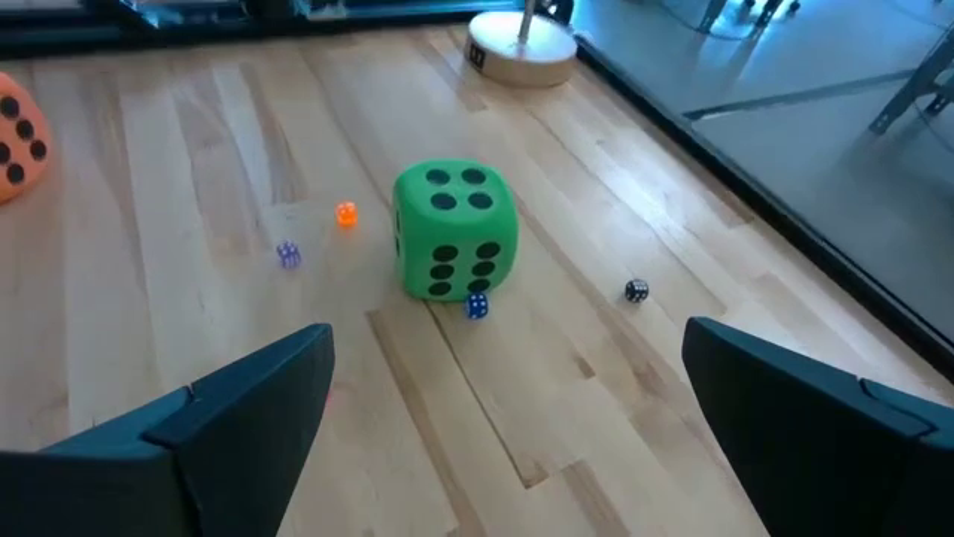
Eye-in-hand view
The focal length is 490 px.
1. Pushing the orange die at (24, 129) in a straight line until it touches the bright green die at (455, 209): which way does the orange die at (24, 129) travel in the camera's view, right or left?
right
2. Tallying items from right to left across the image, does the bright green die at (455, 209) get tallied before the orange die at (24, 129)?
yes
